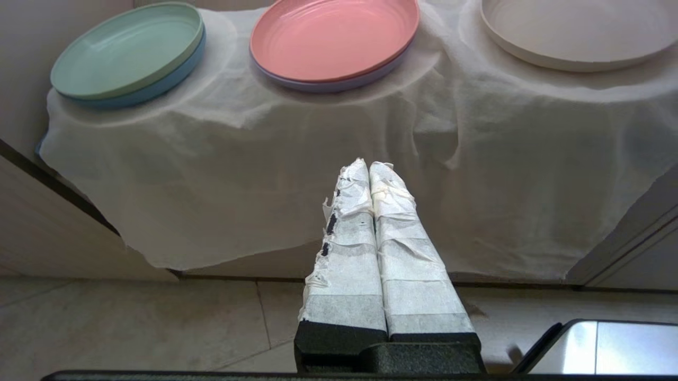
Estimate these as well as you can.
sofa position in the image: no sofa visible
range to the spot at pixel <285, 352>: 28in
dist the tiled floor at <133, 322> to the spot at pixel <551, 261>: 34in
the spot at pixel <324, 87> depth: 14in
